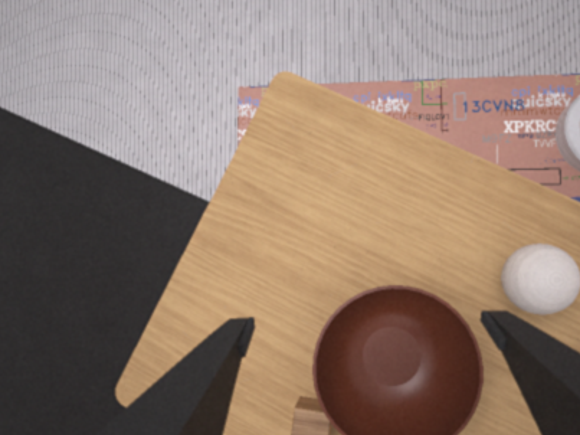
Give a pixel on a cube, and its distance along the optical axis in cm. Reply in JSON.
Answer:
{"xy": [310, 425], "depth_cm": 35.8}

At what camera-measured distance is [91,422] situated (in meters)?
0.707

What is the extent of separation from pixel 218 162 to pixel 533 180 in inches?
42.02

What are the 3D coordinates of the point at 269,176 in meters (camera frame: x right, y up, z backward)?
(-0.019, 0.044, -0.438)

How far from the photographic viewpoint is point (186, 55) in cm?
139.9

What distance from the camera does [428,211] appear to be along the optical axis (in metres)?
0.400

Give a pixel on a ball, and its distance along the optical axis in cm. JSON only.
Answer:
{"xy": [540, 278], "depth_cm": 31.2}

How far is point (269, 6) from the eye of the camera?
1.367m

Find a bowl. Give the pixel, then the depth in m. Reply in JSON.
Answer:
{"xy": [397, 372], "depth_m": 0.379}

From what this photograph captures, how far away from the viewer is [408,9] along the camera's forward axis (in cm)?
127.6

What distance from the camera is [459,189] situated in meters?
0.397

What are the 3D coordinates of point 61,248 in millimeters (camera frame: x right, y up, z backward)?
(-361, -52, -664)

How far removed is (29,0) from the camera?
1.538 metres

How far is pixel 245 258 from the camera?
0.430m
